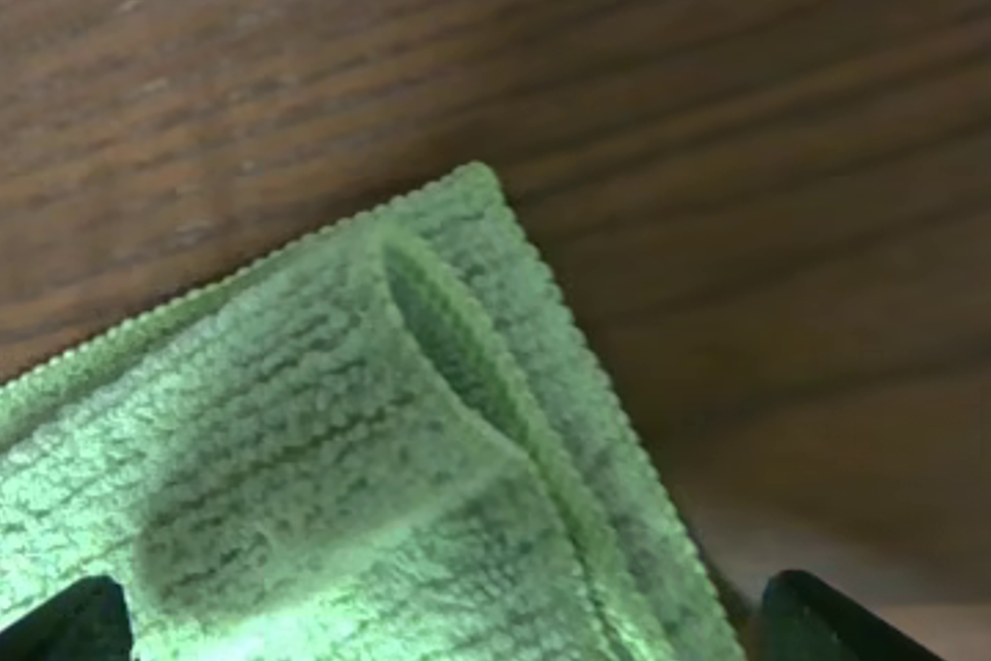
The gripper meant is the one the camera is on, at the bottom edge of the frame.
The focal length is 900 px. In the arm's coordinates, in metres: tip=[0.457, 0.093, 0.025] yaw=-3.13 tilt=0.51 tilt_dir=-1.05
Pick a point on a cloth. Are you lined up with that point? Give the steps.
Cloth: pixel (326, 453)
Spot straight below the gripper: (471, 592)
Gap right in the picture ≈ -0.019 m
Gap up in the picture ≈ 0.017 m
Picture right, in the arm's axes = (cos(yaw), sin(yaw)) = (cos(-3.13), sin(-3.13)) = (-1.000, -0.012)
Picture up, in the arm's axes = (-sin(yaw), cos(yaw)) = (0.012, -1.000)
Move = gap right × picture right + gap up × picture up = -0.019 × (-1.000, -0.012) + 0.017 × (0.012, -1.000) = (0.019, -0.017) m
Goal = tip + move = (0.457, 0.093) + (0.019, -0.017) = (0.476, 0.076) m
Distance to move = √(0.019² + (-0.017)²) = 0.025 m
Lined up (within 0.02 m)? 0.025 ≥ 0.02, so no
